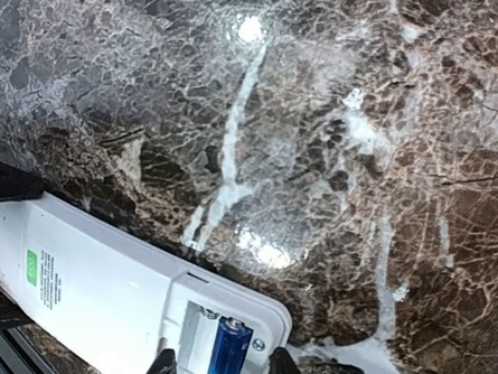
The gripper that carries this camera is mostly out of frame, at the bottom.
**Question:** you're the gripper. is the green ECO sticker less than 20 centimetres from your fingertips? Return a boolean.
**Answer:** true

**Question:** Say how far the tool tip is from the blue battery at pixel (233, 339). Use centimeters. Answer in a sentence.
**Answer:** The distance separating the blue battery from the fingertips is 1.1 centimetres.

